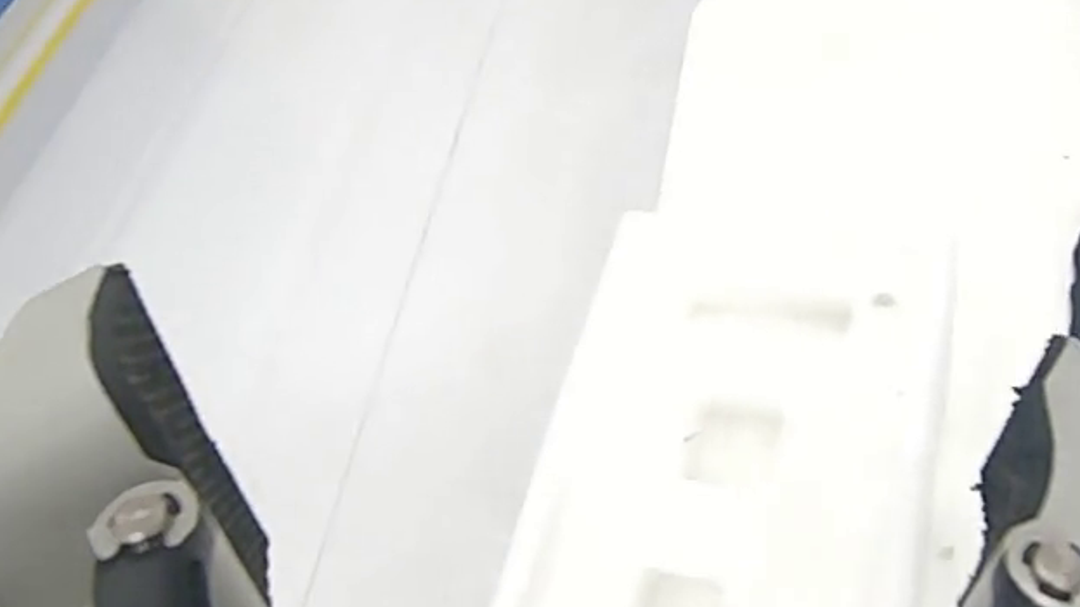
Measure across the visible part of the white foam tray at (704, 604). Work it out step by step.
Physical size ≈ 20.9 cm
Opposite edges: (530, 485), (926, 530)
Size in pixels = √((926 − 530)² + (530 − 485)²) = 399 px
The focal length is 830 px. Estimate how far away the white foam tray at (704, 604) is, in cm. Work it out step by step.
Depth = focal length × physical size ÷ size in pixels = 830 × 20.9 ÷ 399 = 43.5 cm
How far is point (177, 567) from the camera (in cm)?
8.0
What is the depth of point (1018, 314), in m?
0.456
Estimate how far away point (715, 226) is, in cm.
51.8
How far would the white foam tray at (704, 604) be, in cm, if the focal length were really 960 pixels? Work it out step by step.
Depth = focal length × physical size ÷ size in pixels = 960 × 20.9 ÷ 399 = 50.3 cm
